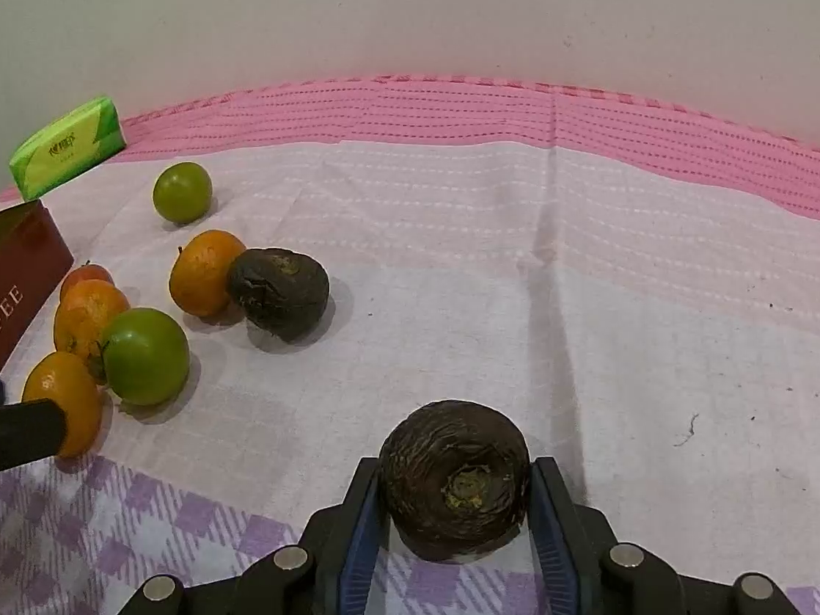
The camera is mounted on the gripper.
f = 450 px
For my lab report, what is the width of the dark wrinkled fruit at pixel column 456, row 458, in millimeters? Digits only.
37
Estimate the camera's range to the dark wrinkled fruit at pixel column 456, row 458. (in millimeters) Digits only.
105
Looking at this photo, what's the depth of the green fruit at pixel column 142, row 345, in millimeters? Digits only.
124
